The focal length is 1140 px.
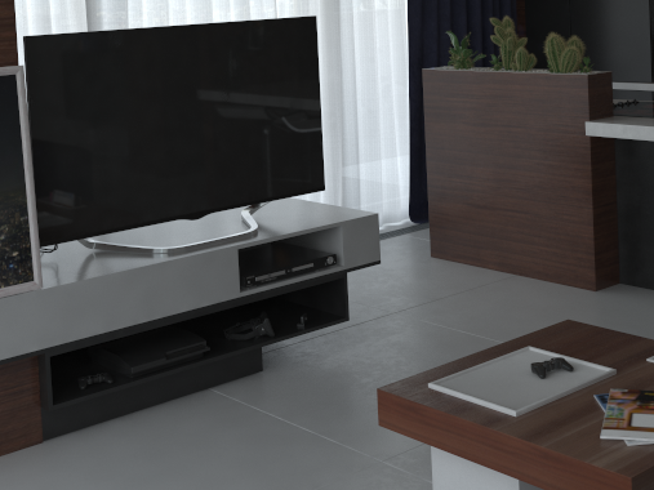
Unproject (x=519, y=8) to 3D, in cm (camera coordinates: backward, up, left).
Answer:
(-707, 149, -122)

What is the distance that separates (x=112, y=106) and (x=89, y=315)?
2.34ft

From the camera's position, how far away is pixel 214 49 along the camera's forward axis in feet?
13.7

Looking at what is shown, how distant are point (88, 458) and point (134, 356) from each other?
424 mm

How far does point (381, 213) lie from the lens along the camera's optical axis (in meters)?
6.60

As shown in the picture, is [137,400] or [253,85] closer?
[137,400]

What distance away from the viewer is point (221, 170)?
4270 millimetres

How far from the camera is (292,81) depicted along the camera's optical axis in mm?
4422

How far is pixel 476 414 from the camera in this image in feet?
9.51

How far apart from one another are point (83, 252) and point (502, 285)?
204 centimetres

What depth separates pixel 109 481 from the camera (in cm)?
350

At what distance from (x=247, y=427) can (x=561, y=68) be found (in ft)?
7.38

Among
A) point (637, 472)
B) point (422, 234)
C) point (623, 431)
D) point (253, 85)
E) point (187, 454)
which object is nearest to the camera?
point (637, 472)

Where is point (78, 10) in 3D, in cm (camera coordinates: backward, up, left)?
(-526, 109, 117)

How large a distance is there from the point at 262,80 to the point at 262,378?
3.60 feet

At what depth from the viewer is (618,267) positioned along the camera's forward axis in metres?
5.21

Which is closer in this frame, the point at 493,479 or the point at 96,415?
the point at 493,479

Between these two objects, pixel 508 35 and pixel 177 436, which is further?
pixel 508 35

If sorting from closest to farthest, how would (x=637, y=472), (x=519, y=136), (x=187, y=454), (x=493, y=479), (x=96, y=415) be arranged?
(x=637, y=472)
(x=493, y=479)
(x=187, y=454)
(x=96, y=415)
(x=519, y=136)

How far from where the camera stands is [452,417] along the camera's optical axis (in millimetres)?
2905

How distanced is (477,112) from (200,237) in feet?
5.87

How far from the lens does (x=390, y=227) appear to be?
6.64 metres

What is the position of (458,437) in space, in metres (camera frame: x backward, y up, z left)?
(-2.90, -0.46, -0.32)
